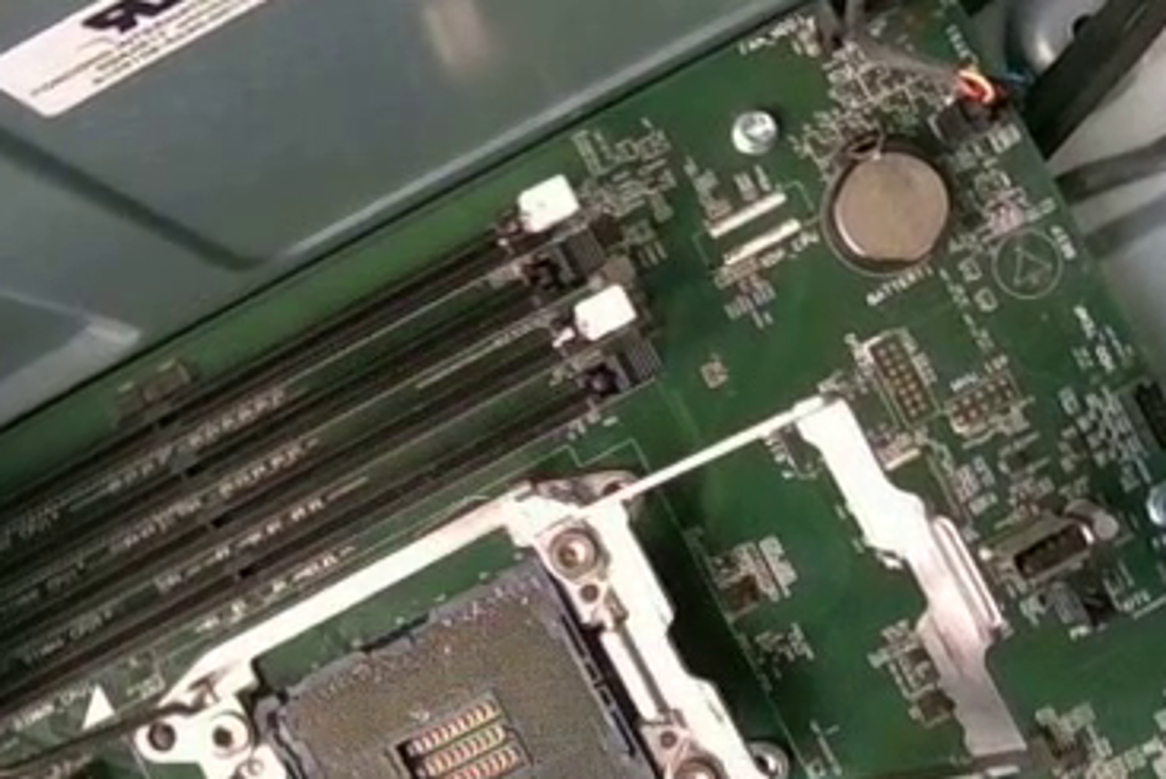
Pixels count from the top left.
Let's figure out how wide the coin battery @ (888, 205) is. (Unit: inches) 0.8 inches
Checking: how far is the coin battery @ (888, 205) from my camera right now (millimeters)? 221 millimeters
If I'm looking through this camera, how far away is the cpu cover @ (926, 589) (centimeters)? 22.6 centimeters
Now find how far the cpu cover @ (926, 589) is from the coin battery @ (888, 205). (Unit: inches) 2.7 inches
